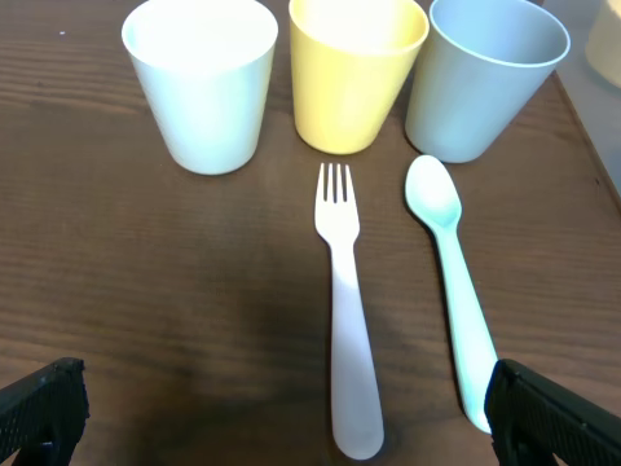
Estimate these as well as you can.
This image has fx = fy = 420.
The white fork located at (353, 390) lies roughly 0.109 m from the fingertips.
